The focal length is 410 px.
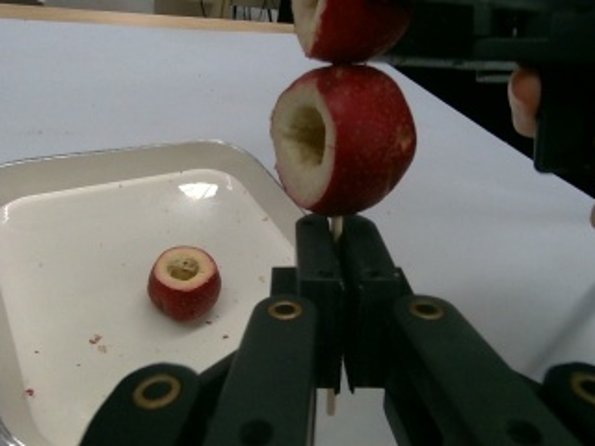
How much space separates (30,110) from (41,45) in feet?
0.332

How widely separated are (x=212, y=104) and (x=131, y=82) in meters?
0.065

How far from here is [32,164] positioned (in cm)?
19.5

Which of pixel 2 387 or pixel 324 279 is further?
pixel 2 387

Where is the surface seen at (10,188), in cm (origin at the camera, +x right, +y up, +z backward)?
(-13.9, 1.7, -19.1)

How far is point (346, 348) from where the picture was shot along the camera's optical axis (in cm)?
8.0

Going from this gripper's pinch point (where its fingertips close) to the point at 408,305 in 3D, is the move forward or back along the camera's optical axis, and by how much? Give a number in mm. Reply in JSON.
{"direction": "back", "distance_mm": 45}

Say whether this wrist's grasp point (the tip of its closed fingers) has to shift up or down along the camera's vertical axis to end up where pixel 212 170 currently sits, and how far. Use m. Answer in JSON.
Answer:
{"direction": "up", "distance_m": 0.041}

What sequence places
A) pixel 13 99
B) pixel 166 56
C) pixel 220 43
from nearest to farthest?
pixel 13 99, pixel 166 56, pixel 220 43

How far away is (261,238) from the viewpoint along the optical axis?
0.733 ft

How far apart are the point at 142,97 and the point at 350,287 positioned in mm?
279

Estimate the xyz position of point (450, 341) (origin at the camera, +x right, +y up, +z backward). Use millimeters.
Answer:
(23, -18, -61)

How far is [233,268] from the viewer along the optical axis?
20.2cm

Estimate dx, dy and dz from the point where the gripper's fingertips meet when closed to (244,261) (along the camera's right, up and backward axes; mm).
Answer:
(-35, -12, -95)

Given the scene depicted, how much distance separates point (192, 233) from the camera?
8.34 inches

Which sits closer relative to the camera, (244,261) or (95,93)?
(244,261)

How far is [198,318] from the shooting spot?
0.176 meters

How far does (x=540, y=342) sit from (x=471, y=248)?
74 mm

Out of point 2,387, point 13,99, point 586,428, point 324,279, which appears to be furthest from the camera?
point 13,99

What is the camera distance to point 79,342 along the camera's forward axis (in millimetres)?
154

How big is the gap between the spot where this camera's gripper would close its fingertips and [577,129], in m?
0.091

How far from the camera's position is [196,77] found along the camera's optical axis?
35.4 cm

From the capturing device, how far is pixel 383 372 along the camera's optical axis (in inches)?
2.92

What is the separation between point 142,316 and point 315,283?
0.390 feet

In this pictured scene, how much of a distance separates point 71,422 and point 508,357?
0.205 meters

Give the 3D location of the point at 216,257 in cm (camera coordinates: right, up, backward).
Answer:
(-4.1, -1.7, -20.4)

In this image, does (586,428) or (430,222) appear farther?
(430,222)
